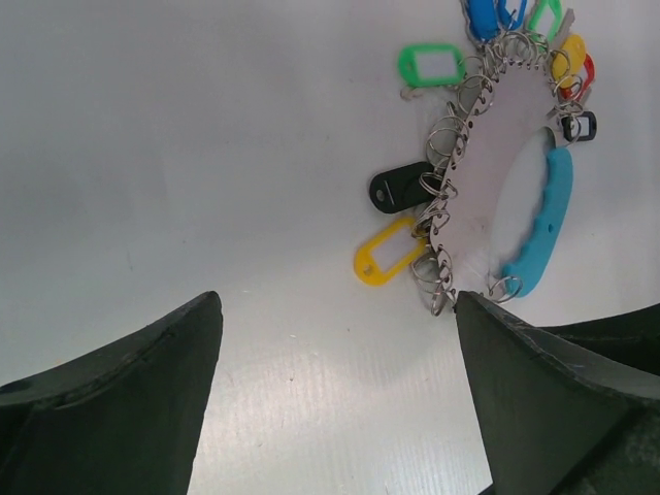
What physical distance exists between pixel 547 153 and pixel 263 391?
0.821ft

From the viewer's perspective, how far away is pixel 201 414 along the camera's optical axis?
0.426 ft

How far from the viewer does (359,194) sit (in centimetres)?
22.6

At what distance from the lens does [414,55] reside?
242 millimetres

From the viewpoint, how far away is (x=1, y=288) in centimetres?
15.2

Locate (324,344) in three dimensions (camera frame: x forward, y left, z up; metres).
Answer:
(0.217, 0.003, -0.047)

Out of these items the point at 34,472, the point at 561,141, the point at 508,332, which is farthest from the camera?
the point at 561,141

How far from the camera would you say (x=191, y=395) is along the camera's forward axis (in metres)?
0.120

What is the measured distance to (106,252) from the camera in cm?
16.8

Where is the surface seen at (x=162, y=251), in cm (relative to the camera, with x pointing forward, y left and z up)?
(17.8, 6.6, -0.1)

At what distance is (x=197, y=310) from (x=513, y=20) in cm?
27.4

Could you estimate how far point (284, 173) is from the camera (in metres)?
0.204

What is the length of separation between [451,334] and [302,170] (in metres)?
0.133

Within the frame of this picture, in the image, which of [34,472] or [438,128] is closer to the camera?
[34,472]

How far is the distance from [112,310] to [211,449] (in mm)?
72

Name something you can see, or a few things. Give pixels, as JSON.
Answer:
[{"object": "keyring", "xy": [496, 120]}]

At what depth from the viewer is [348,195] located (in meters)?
0.222
